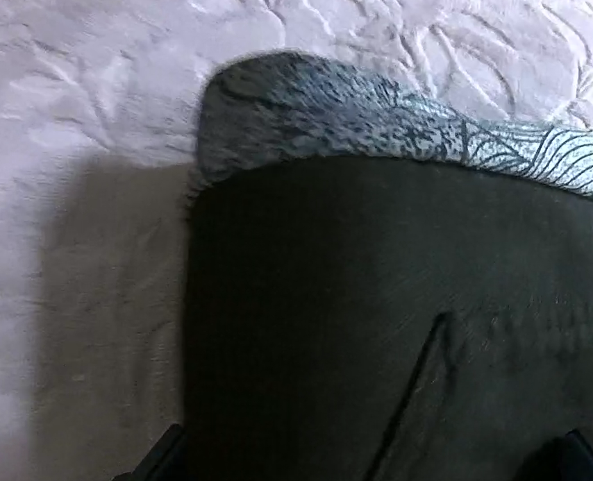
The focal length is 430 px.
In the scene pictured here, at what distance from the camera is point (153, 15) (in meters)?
0.138

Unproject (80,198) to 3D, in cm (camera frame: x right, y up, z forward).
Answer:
(-6.8, 1.5, 12.3)

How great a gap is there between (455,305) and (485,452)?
0.039m

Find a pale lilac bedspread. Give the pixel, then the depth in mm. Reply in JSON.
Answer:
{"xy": [28, 144], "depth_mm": 121}

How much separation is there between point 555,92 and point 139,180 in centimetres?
18.2

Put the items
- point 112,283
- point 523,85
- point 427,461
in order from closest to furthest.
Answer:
1. point 427,461
2. point 112,283
3. point 523,85

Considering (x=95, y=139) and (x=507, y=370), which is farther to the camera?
(x=95, y=139)

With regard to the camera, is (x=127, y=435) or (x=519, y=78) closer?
(x=127, y=435)

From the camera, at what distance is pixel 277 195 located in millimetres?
108

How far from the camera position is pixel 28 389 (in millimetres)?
107

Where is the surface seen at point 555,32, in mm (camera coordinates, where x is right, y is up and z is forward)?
(129, 119, 182)

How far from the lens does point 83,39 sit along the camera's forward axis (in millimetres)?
131

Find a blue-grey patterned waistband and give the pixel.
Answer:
(445, 137)

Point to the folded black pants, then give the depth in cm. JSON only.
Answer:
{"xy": [445, 373], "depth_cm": 9.6}

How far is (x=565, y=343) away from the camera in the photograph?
104 millimetres

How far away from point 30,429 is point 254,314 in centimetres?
8.2

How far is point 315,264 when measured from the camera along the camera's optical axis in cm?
10.0

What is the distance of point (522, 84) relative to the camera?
0.168 m

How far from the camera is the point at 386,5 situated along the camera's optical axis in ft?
0.527
